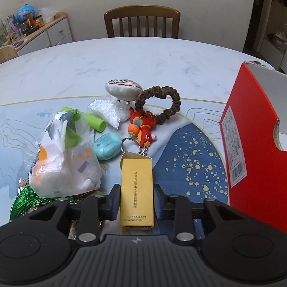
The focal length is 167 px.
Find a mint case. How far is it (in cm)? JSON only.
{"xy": [107, 146], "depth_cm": 20.0}
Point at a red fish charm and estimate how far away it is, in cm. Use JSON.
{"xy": [142, 129], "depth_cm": 21.8}
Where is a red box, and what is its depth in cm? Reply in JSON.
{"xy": [260, 156], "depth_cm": 12.0}
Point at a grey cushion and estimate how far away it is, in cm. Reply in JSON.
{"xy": [122, 88], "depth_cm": 19.4}
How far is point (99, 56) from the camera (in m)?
0.38
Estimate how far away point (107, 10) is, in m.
0.82
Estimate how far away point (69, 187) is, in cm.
13.4
